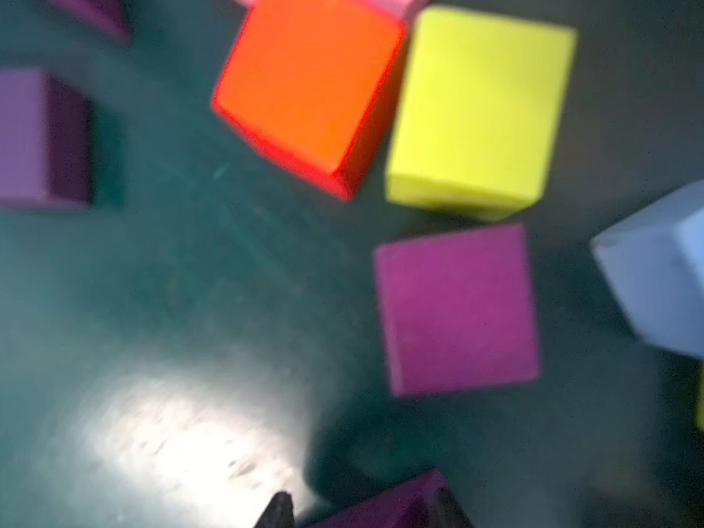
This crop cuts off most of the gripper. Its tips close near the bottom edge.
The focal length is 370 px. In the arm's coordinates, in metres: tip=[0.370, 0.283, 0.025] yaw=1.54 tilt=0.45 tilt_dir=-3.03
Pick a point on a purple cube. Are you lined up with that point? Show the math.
Purple cube: pixel (15, 124)
Going straight down, the gripper lands at: (356, 516)
Gap right in the image ~ -0.085 m
Gap up in the image ~ 0.092 m
Image right, in the arm's axes = (cos(yaw), sin(yaw)) = (cos(1.54), sin(1.54)) = (0.031, 1.000)
Image up, in the arm's axes = (-sin(yaw), cos(yaw)) = (-1.000, 0.031)
Move = gap right * image right + gap up * image up = -0.085 * (0.031, 1.000) + 0.092 * (-1.000, 0.031) = (-0.095, -0.082) m
Goal = tip + move = (0.370, 0.283) + (-0.095, -0.082) = (0.275, 0.201) m
Distance to move = sqrt((-0.095)**2 + (-0.082)**2) = 0.125 m
Lined up (within 0.02 m)? 0.125 >= 0.02, so no
